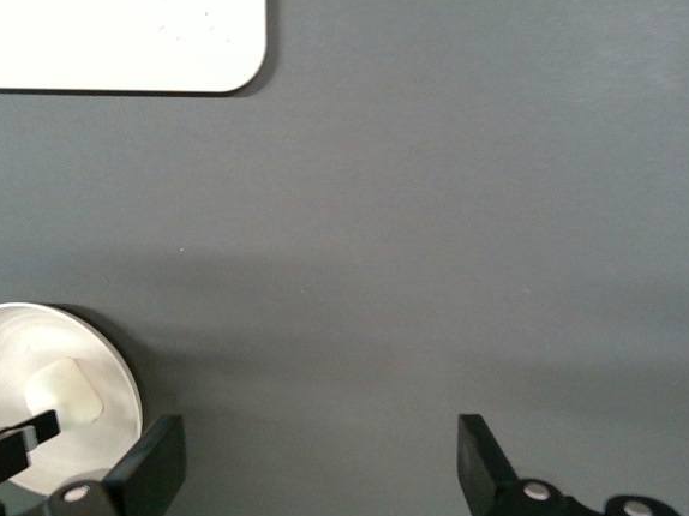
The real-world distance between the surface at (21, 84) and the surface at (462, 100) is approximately 13.8 inches.
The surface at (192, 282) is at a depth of 15.6 inches.
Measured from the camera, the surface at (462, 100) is 13.1 inches away.
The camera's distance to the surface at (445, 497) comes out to 16.0 inches.
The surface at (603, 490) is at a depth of 15.1 inches.
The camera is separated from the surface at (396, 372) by 15.2 inches.
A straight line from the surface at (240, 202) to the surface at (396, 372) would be 7.5 inches long.
